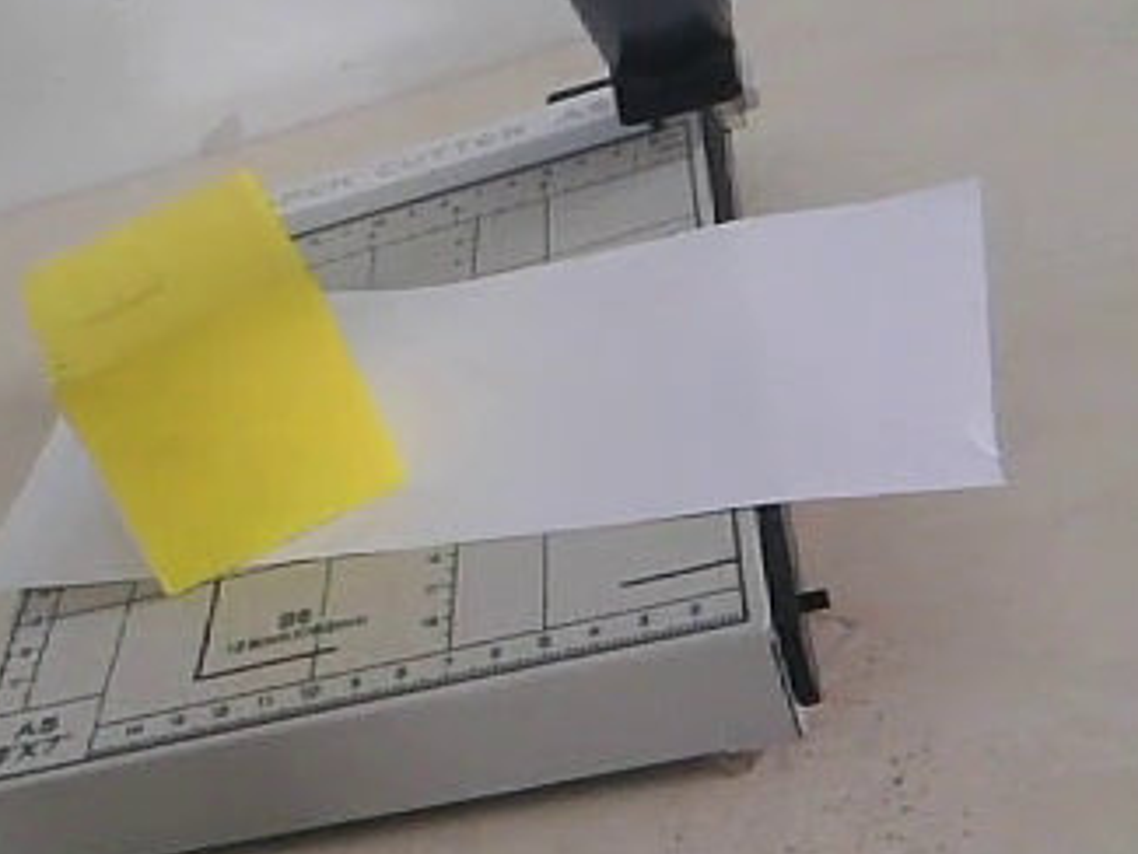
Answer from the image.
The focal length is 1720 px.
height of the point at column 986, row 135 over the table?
about 0.000 meters
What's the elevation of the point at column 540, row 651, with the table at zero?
about 0.038 meters
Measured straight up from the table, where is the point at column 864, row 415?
about 0.040 meters
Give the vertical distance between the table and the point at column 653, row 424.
about 0.042 meters
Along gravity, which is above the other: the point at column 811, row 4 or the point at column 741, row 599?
the point at column 741, row 599
